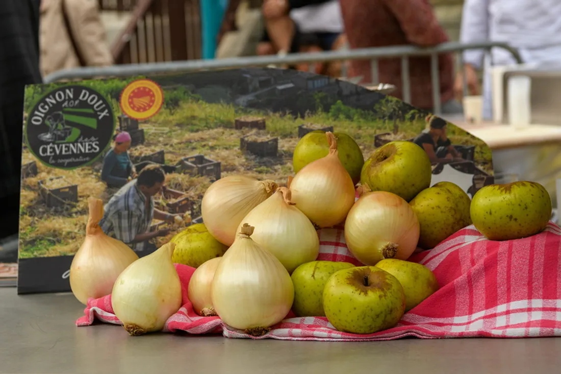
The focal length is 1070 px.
Say the depth of the onion @ (x=251, y=286). (Unit: cm)
100.7 cm
Let's figure out how wide the green apple @ (x=363, y=300) is. (Unit: cm)
7.6 cm
How wide should I open the fingers to get around the onion @ (x=251, y=286)? (Unit: cm)
7.5 cm
What's the span of the onion @ (x=251, y=286) along its longest direction? (Unit: cm)
10.6 cm
